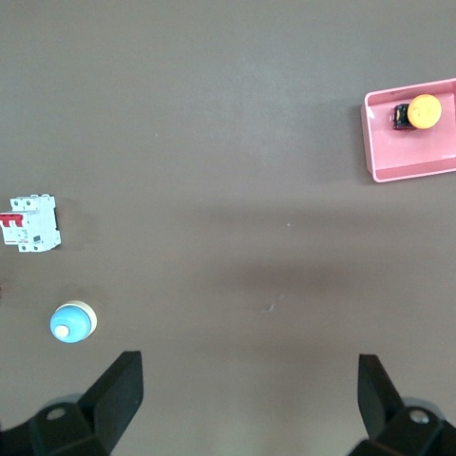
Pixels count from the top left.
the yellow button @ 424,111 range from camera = 0.428 meters
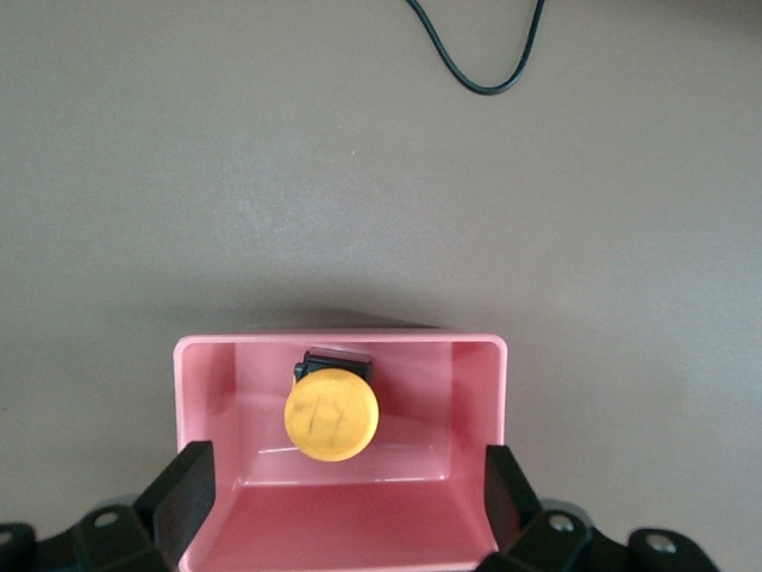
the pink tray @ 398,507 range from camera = 0.252 meters
